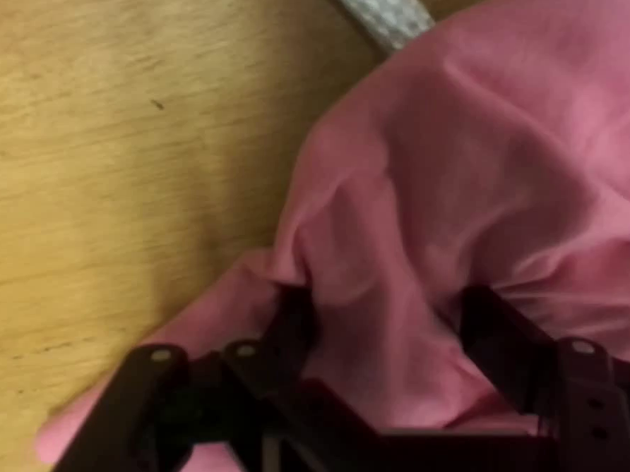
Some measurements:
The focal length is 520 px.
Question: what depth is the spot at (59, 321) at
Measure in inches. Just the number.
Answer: 6.2

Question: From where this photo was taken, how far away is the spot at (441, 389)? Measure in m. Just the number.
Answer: 0.151

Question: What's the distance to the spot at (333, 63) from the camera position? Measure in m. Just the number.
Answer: 0.147

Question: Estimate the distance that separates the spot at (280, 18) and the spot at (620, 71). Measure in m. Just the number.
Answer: 0.091

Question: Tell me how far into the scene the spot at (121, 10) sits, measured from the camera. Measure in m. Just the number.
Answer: 0.139

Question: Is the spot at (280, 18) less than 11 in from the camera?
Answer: Yes.

